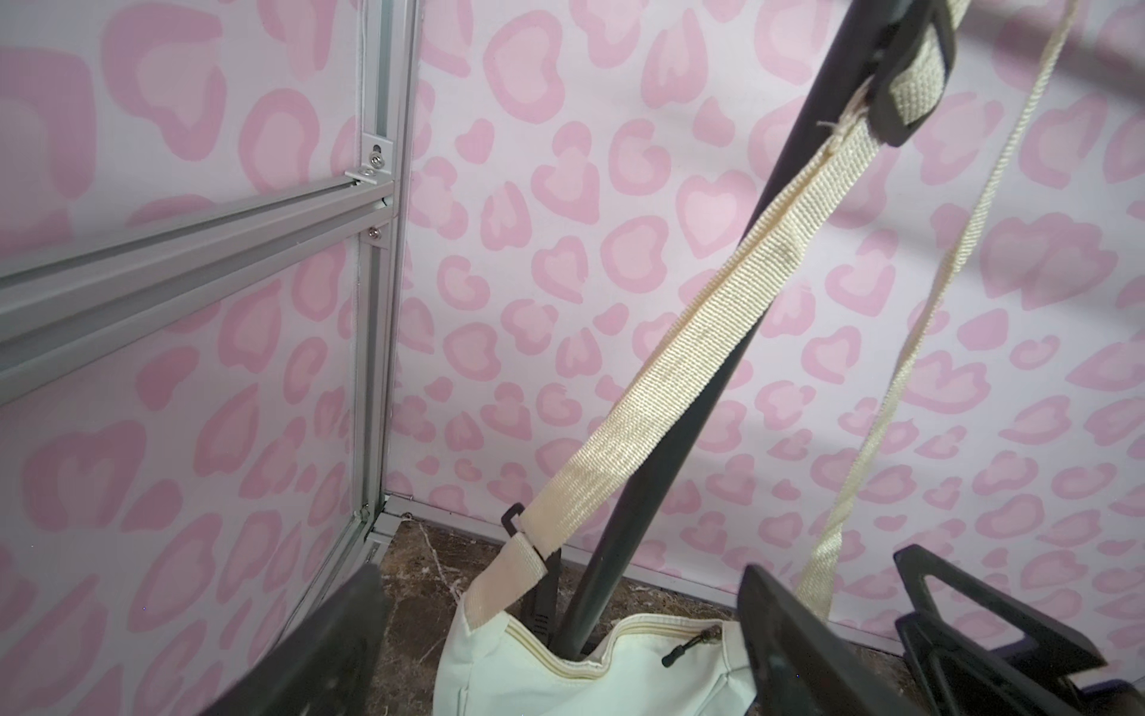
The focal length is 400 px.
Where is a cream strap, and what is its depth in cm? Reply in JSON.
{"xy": [717, 319], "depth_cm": 15.0}
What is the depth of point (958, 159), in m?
0.339
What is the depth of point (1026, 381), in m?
0.416
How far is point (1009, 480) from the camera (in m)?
0.470
